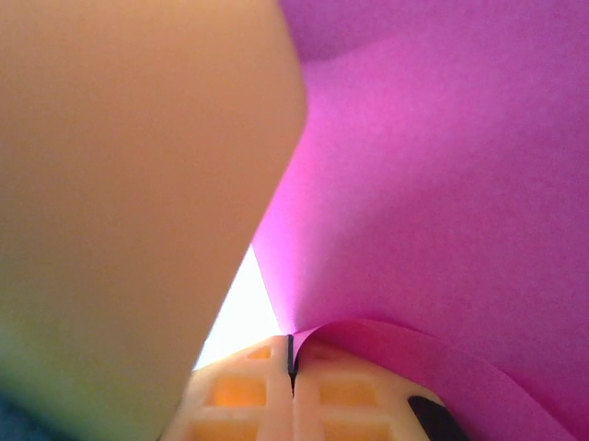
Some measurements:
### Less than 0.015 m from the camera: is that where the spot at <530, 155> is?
no

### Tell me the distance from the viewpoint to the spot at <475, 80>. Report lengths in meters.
~0.035 m

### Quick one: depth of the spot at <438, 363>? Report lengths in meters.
~0.058 m

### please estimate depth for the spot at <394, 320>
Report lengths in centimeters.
~6.3 cm

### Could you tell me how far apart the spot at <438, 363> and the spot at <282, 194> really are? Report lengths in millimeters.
~40 mm

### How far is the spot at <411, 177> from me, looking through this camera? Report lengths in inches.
~1.8 in

